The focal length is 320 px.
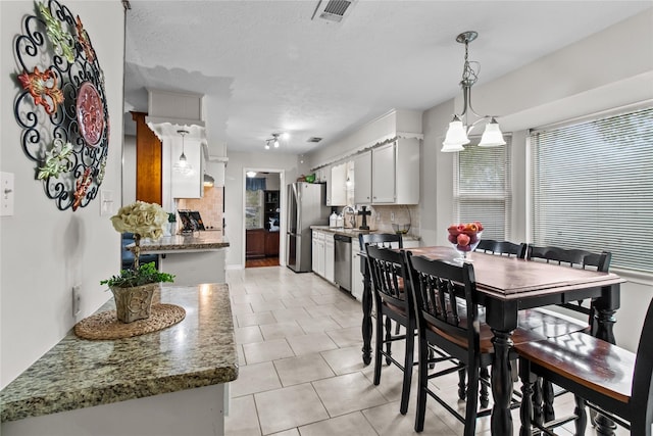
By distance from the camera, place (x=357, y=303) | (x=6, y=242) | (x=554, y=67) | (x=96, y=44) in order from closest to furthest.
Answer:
(x=6, y=242) < (x=96, y=44) < (x=554, y=67) < (x=357, y=303)

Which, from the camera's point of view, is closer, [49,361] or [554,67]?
[49,361]

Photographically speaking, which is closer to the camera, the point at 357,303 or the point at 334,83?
the point at 334,83

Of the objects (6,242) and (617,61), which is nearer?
(6,242)

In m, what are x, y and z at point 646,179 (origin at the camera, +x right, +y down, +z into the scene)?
(2.41, -0.29, 2.41)

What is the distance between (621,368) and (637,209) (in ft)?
5.85

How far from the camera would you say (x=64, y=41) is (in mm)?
1016

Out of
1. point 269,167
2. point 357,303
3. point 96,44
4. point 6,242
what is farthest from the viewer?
point 269,167

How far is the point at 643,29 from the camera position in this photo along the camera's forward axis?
2020 millimetres

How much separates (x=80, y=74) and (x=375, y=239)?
2471mm

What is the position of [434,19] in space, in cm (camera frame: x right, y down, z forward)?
(72, -132, 213)

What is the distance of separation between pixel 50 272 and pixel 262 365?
6.48 feet

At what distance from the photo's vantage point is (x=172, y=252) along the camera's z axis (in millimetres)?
2879

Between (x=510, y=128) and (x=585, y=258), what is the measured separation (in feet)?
5.50

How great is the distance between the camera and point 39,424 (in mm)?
769

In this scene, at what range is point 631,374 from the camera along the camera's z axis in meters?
1.27

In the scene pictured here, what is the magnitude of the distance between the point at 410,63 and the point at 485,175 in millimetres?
1571

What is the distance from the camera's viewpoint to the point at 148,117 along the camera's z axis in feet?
10.4

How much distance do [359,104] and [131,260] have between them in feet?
11.1

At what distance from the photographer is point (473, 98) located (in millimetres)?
3293

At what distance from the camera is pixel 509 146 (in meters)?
3.42

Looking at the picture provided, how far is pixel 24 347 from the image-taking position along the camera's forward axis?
33.3 inches

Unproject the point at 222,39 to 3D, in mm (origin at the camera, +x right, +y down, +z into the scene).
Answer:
(-773, -1333, 2381)
